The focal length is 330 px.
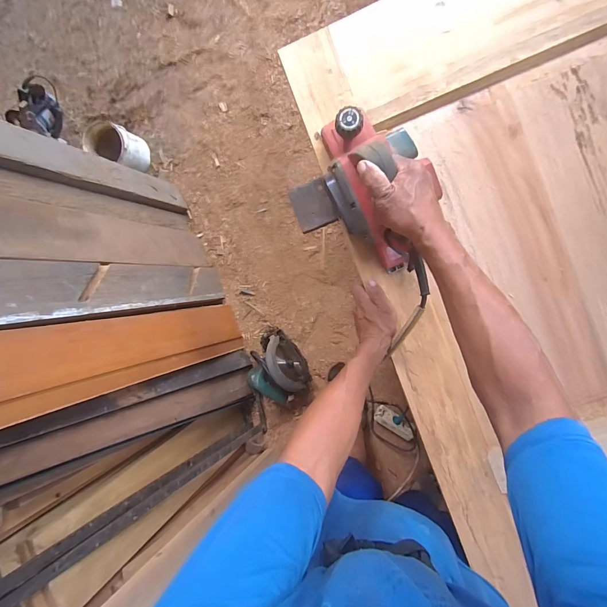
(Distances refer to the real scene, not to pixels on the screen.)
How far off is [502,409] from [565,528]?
108 mm

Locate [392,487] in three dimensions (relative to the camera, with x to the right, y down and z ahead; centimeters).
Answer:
(33.5, 69.5, 124.3)

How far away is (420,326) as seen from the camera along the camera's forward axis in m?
0.581

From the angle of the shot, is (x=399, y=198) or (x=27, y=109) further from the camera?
(x=27, y=109)

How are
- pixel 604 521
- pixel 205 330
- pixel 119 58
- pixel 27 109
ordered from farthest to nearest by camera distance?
pixel 119 58
pixel 27 109
pixel 205 330
pixel 604 521

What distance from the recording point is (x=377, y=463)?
4.134ft

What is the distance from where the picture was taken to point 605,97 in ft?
1.725

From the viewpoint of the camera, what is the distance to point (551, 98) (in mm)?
540

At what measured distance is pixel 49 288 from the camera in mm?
719

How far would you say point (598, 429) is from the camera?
0.562 m

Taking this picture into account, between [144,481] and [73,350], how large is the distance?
430 millimetres

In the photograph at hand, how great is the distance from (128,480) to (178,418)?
19.3 centimetres

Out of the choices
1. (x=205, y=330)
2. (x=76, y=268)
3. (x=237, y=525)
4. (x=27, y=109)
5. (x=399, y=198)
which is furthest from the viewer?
(x=27, y=109)

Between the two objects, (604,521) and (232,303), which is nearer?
(604,521)

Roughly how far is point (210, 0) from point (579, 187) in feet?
5.177

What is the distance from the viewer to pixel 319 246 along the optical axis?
4.322 ft

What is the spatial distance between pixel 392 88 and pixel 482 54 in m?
0.151

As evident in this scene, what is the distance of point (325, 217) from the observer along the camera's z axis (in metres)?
0.624

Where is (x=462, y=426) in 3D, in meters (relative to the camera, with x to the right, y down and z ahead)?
(0.285, 0.221, 0.590)

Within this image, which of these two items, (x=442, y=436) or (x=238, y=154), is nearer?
(x=442, y=436)

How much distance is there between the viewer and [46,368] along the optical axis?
0.698m

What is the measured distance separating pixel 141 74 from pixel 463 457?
1804mm

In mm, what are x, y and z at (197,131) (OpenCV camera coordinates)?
(-441, -718, 1370)
